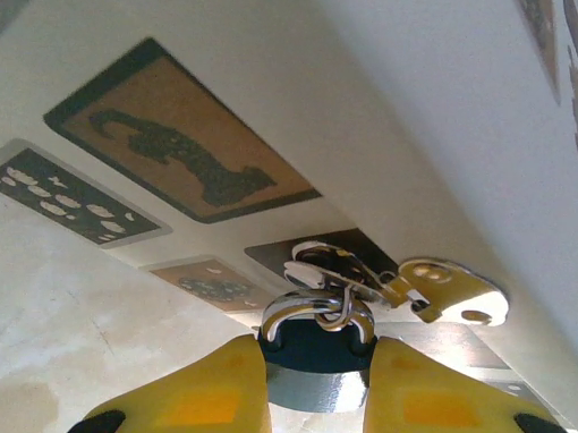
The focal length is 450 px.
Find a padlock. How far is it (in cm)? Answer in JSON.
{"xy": [317, 366], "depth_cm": 8.6}
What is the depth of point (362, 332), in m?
0.088
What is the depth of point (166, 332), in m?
0.128
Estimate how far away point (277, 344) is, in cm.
8.9
